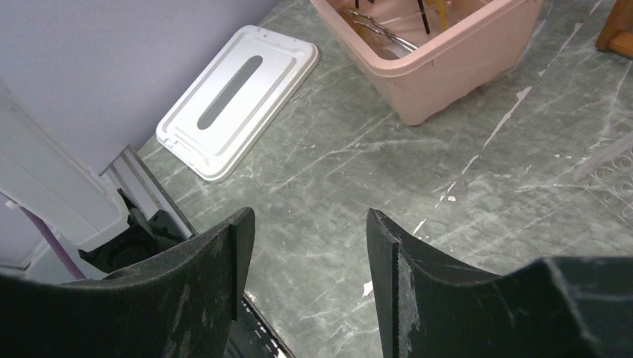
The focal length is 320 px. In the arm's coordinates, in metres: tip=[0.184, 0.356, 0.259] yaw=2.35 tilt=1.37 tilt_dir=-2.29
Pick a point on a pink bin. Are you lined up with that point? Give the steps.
Pink bin: at (462, 55)
Going straight down, the gripper lands at: (396, 295)
Error right in the picture: about 0.108 m
Error up in the picture: about 0.211 m
Picture right, in the arm's axes = (cos(yaw), sin(yaw)) = (cos(2.35), sin(2.35)) = (-0.703, 0.711)
Picture up, in the arm's axes = (-sin(yaw), cos(yaw)) = (-0.711, -0.703)
Move = error right * picture right + error up * picture up = 0.108 * (-0.703, 0.711) + 0.211 * (-0.711, -0.703) = (-0.226, -0.072) m
New position = tip + move = (0.184, 0.356) + (-0.226, -0.072) = (-0.042, 0.284) m
Distance to move = sqrt((-0.226)^2 + (-0.072)^2) = 0.237 m
Lined up (within 0.02 m)? 0.237 >= 0.02, so no
